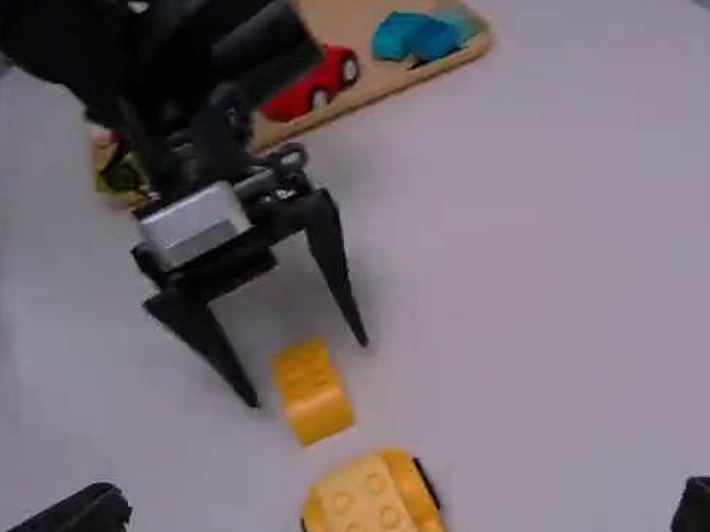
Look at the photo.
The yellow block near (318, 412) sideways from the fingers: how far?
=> left 4.5 centimetres
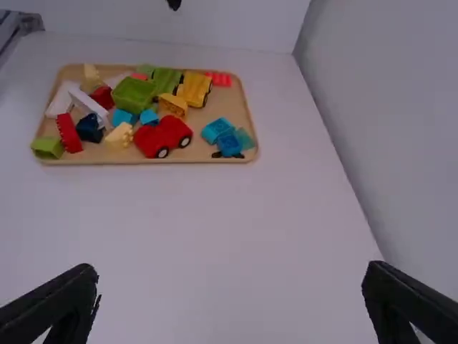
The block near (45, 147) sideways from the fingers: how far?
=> left 28.1 centimetres
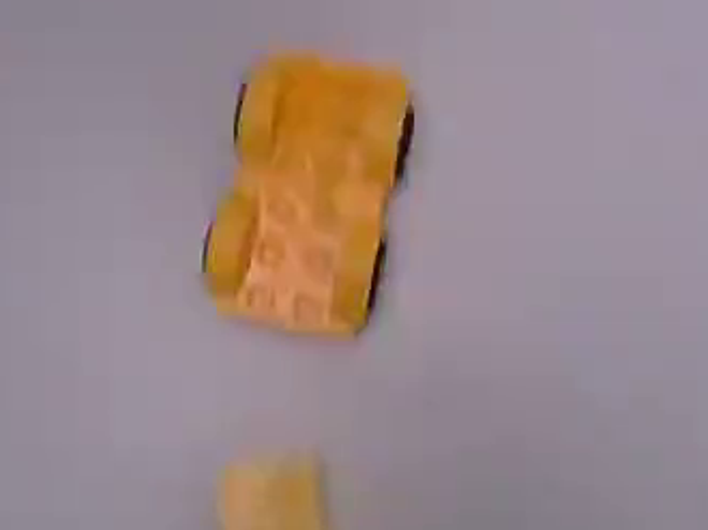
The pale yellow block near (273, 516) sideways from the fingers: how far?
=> left 1.7 centimetres
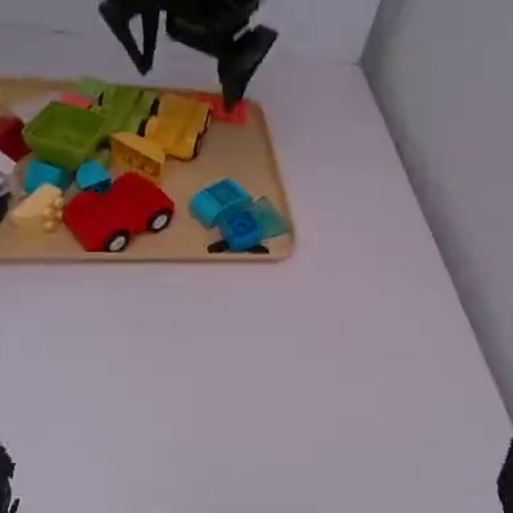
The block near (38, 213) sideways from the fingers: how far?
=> left 19.4 centimetres
